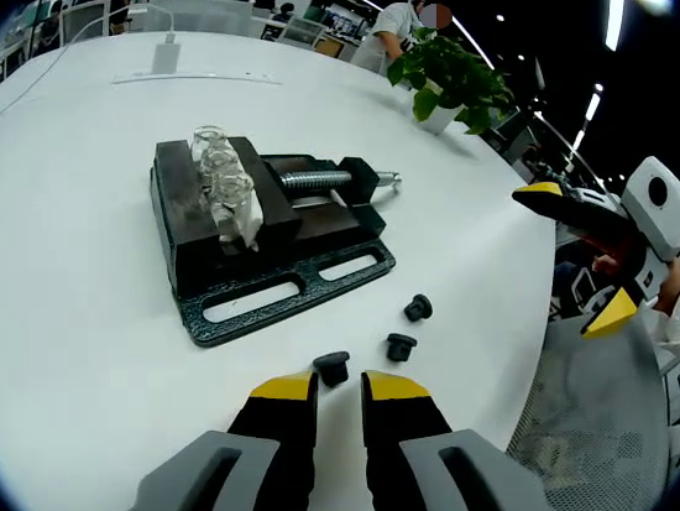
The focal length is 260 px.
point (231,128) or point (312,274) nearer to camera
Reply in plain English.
The nearer one is point (312,274).
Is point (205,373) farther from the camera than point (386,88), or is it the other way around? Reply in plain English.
Point (386,88), I'd say.
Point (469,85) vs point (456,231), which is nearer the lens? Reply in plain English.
Point (456,231) is closer.
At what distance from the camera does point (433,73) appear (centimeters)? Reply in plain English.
Approximately 52 cm.
